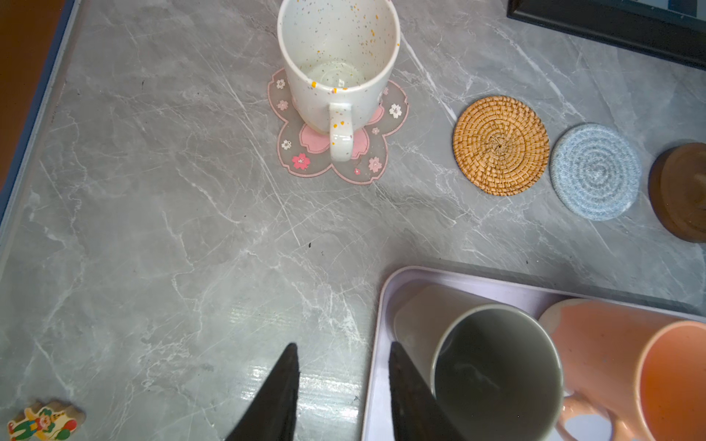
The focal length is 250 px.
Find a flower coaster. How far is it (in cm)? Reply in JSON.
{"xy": [302, 144], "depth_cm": 26.6}
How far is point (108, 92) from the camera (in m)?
0.26
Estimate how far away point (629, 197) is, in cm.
28.1
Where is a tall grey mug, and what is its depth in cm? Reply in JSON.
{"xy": [481, 351], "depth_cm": 21.0}
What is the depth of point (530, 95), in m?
0.29
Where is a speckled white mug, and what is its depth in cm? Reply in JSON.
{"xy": [339, 39], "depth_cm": 23.8}
